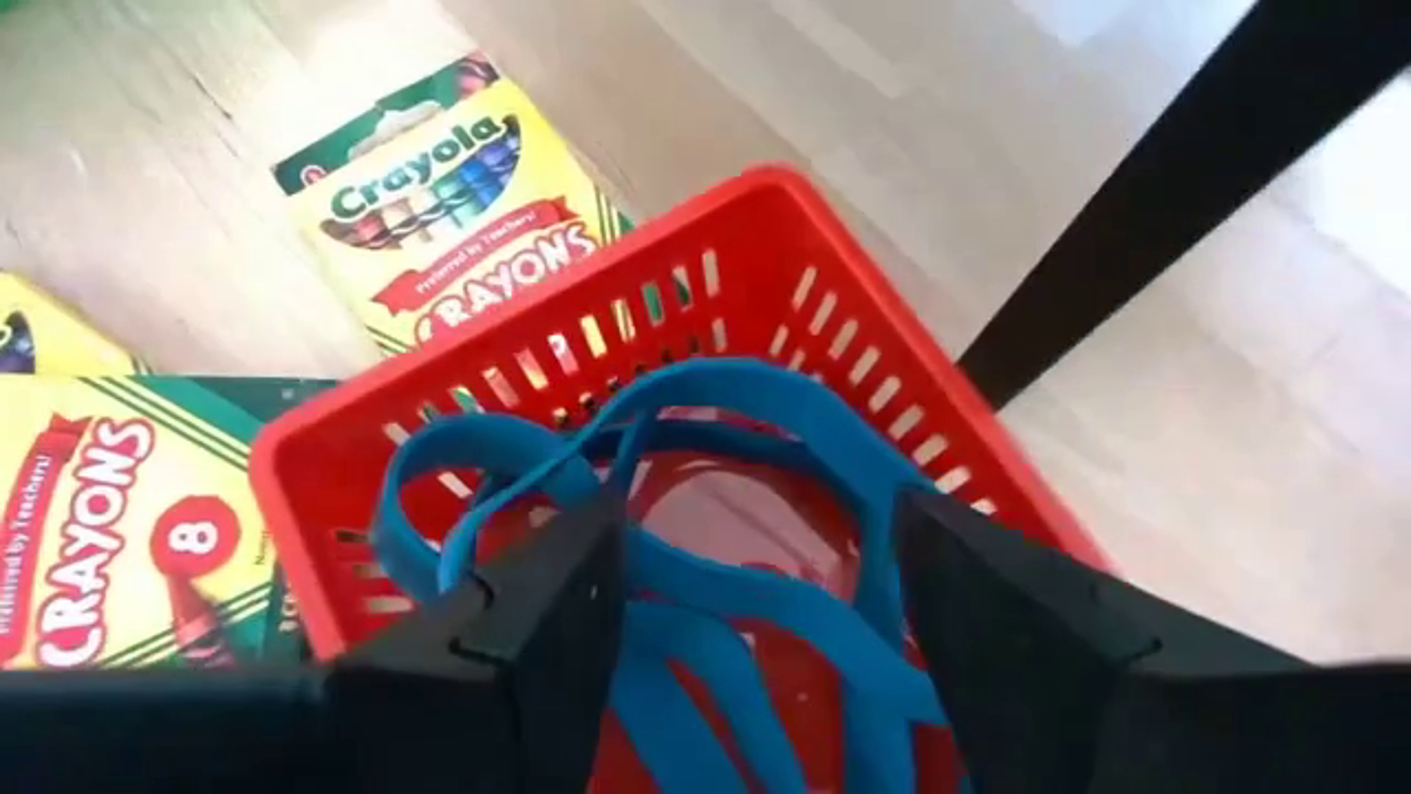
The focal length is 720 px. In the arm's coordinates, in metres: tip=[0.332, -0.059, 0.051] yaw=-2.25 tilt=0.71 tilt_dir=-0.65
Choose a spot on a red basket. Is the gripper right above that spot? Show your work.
Red basket: pixel (757, 274)
Spot straight below the gripper: (752, 568)
Offset right in the image ≈ 0.001 m
Offset up in the image ≈ 0.061 m
Image right, in the arm's axes = (cos(yaw), sin(yaw)) = (cos(-2.25), sin(-2.25)) = (-0.628, -0.778)
Image up, in the arm's axes = (-sin(yaw), cos(yaw)) = (0.778, -0.628)
Move = offset right × image right + offset up × image up = 0.001 × (-0.628, -0.778) + 0.061 × (0.778, -0.628) = (0.047, -0.039) m
Target = tip + move = (0.332, -0.059) + (0.047, -0.039) = (0.379, -0.098) m
Length of the move = √(0.047² + (-0.039)²) = 0.061 m
Lined up (within 0.02 m)? 0.061 ≥ 0.02, so no
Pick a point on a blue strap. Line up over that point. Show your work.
Blue strap: pixel (536, 462)
Spot straight below the gripper: (752, 568)
Offset right in the image ≈ -0.046 m
Offset up in the image ≈ 0.018 m
Image right, in the arm's axes = (cos(yaw), sin(yaw)) = (cos(-2.25), sin(-2.25)) = (-0.628, -0.778)
Image up, in the arm's axes = (-sin(yaw), cos(yaw)) = (0.778, -0.628)
Move = offset right × image right + offset up × image up = -0.046 × (-0.628, -0.778) + 0.018 × (0.778, -0.628) = (0.043, 0.024) m
Target = tip + move = (0.332, -0.059) + (0.043, 0.024) = (0.375, -0.035) m
Length of the move = √(0.043² + 0.024²) = 0.049 m
Lined up before moving (within 0.02 m)? 0.049 ≥ 0.02, so no
